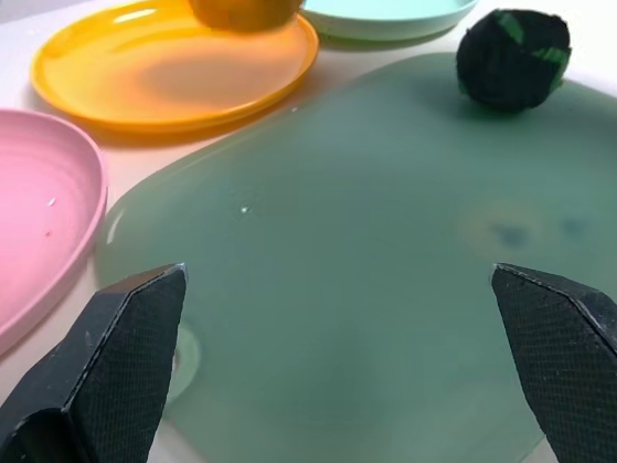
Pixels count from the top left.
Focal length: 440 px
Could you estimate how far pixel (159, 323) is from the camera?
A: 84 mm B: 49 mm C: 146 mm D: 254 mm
A: 84 mm
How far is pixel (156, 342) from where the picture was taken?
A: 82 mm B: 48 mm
A: 82 mm
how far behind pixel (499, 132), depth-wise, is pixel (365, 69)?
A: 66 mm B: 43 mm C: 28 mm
A: 66 mm
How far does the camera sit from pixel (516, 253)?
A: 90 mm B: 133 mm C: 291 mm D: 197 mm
D: 197 mm
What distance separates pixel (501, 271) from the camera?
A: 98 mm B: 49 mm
A: 98 mm
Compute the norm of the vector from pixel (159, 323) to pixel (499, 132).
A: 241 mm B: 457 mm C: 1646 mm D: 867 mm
A: 241 mm
